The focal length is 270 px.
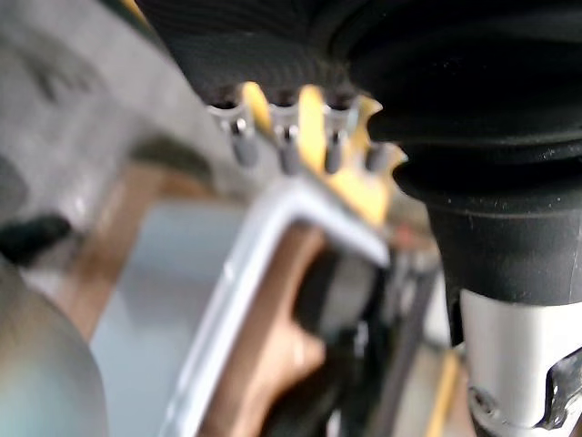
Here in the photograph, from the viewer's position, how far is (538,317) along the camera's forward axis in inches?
2.98

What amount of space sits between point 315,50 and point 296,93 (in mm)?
31

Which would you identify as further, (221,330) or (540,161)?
(221,330)

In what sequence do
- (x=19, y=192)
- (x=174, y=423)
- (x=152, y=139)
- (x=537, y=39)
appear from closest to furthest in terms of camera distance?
(x=537, y=39), (x=174, y=423), (x=19, y=192), (x=152, y=139)

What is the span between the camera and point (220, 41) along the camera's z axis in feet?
0.259

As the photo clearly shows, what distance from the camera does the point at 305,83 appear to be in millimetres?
90

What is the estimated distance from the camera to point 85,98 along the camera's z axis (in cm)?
51.5

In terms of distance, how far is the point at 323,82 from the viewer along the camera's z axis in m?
0.090

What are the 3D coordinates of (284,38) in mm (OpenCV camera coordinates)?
(-4, -51, 74)

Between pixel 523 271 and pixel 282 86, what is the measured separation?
0.292ft

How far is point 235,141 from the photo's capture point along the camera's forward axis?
0.141 m

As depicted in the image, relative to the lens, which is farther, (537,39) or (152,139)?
(152,139)

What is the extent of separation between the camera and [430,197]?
0.070m

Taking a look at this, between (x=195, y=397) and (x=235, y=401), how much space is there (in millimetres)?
45

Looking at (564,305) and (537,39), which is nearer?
(537,39)

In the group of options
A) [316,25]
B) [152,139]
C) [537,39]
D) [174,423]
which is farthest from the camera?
[152,139]

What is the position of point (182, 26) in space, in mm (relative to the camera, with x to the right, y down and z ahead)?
(-33, -55, 76)

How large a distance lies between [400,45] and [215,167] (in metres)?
0.811

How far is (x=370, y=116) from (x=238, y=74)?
4.6 centimetres

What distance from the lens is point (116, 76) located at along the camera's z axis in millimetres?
546

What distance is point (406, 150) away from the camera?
74mm

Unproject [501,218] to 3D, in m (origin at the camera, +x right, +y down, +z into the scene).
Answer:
(0.047, -0.002, 0.065)

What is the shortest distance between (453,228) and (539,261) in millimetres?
20
